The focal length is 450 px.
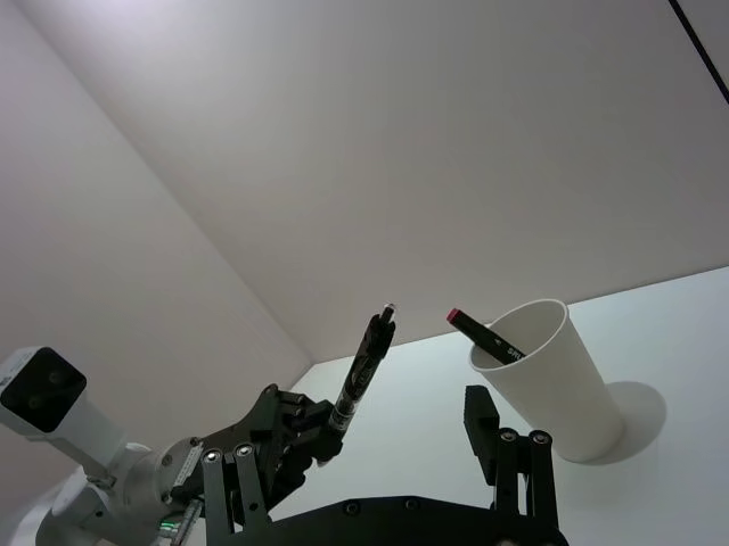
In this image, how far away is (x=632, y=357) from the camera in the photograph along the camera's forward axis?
43.1cm

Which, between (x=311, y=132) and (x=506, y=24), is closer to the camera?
(x=506, y=24)

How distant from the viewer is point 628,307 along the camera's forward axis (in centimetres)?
49.7

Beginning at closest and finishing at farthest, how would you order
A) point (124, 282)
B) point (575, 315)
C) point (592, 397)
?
1. point (592, 397)
2. point (575, 315)
3. point (124, 282)

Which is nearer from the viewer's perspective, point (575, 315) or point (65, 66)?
point (575, 315)

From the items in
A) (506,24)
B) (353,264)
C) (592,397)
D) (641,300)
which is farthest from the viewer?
(353,264)

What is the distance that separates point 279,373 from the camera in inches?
41.41

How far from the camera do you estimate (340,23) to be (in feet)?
1.784

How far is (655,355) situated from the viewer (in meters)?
0.413

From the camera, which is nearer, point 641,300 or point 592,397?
point 592,397

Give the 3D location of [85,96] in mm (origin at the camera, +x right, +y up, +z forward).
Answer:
(-587, 378, 944)

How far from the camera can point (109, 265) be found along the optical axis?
2.930ft

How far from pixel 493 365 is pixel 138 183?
877mm

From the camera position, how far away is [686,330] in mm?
413

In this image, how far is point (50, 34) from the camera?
94.7cm

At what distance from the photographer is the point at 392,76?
1.791 ft

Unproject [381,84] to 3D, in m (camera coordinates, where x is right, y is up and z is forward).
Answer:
(0.024, 0.238, 0.562)

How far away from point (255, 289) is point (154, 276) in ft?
0.769

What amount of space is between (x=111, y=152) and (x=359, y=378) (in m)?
0.954

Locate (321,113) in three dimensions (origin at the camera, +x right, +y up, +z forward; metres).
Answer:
(-0.058, 0.231, 0.644)

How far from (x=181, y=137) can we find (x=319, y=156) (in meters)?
0.354

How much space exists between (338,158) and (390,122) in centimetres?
11.6

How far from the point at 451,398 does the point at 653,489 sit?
0.281 metres
